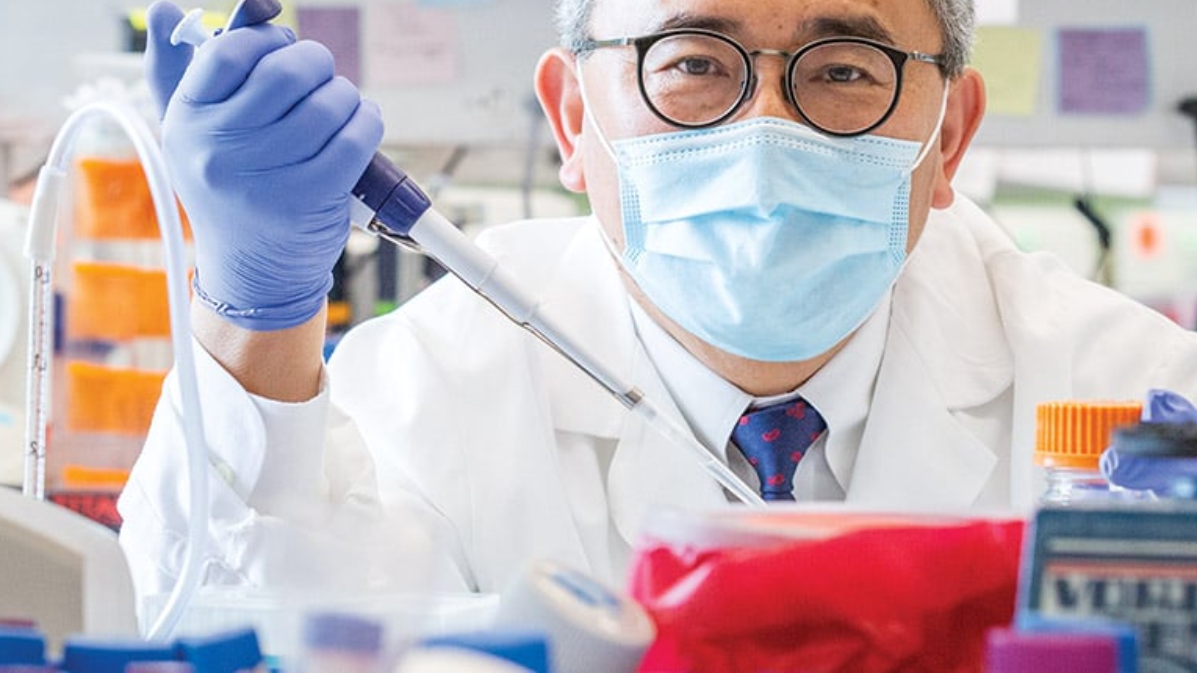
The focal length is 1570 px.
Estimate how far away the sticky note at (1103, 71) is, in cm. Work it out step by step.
Endpoints: (1055, 71), (1151, 71)
Actual size ≈ 12.8 cm
Size in the image = 1151 − 1055 = 96 px
Depth = focal length × actual size ÷ size in the image = 1570 × 12.8 ÷ 96 = 209.3 cm
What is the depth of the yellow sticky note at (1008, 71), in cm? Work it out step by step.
Endpoints: (1009, 27), (1009, 116)
Actual size ≈ 11.8 cm
Size in the image = 116 − 27 = 89 px
Depth = focal length × actual size ÷ size in the image = 1570 × 11.8 ÷ 89 = 208.2 cm
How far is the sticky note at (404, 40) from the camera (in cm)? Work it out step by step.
Endpoints: (361, 44), (459, 44)
Actual size ≈ 13.3 cm
Size in the image = 459 − 361 = 98 px
Depth = focal length × actual size ÷ size in the image = 1570 × 13.3 ÷ 98 = 213.1 cm
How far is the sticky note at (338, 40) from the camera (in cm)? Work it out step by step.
Endpoints: (354, 5), (355, 84)
Actual size ≈ 10.9 cm
Size in the image = √((355 − 354)² + (84 − 5)²) = 79 px
Depth = focal length × actual size ÷ size in the image = 1570 × 10.9 ÷ 79 = 216.6 cm
